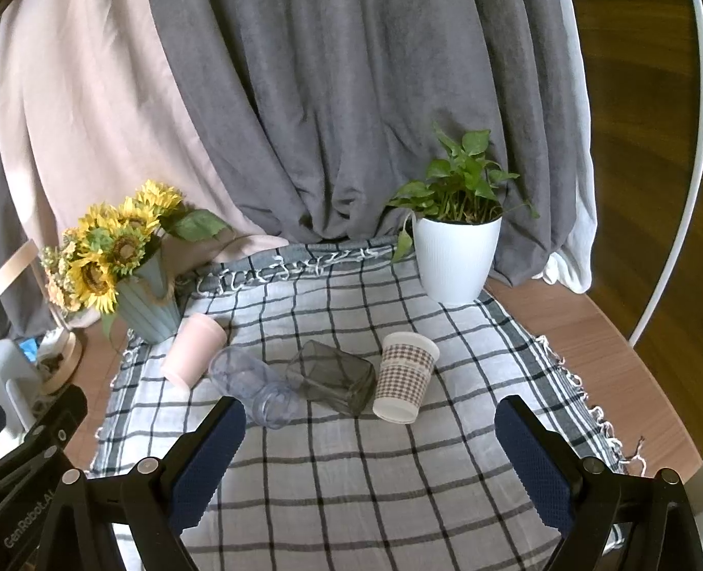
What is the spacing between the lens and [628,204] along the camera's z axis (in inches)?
13.27

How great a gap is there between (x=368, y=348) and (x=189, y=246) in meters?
0.418

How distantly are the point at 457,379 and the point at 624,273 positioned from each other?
34.1 cm

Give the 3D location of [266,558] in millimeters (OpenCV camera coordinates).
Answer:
(-92, 272, 221)

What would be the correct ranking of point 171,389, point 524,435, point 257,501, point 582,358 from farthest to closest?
point 171,389 → point 582,358 → point 257,501 → point 524,435

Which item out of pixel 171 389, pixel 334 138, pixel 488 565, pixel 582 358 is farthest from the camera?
pixel 334 138

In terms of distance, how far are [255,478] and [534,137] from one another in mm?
585

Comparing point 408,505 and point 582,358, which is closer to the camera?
point 408,505

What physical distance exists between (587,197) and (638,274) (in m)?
0.162

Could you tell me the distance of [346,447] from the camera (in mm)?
325

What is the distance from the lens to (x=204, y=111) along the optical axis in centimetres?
43.5

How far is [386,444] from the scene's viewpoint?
323 mm

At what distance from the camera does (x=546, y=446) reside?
0.067m

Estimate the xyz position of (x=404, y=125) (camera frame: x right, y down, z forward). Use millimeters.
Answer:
(93, -293, 519)

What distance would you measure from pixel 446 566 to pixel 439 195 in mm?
458

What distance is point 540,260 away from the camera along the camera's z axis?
19.08 inches

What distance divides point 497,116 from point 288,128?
336mm

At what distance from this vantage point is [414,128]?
504mm

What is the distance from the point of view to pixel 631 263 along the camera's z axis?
0.352 m

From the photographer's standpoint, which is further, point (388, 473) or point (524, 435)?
point (388, 473)

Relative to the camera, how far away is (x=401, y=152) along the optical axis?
0.560 meters

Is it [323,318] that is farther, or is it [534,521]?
[323,318]

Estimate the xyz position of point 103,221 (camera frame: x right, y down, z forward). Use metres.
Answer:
(-0.378, -0.106, 0.365)
